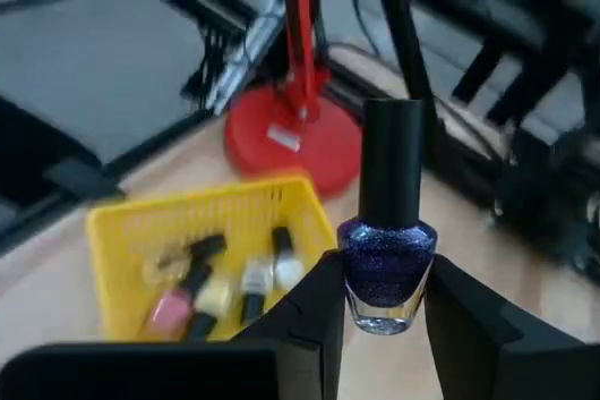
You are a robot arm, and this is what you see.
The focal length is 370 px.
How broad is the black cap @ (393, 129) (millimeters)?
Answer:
14 millimeters
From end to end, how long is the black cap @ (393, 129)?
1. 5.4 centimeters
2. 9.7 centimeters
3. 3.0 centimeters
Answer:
3
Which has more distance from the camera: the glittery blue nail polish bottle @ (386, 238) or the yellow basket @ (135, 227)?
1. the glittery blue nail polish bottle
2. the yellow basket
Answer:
2
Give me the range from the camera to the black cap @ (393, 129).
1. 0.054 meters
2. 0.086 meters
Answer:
2
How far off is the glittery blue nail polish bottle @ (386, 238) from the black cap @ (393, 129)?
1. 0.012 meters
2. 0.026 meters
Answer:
2
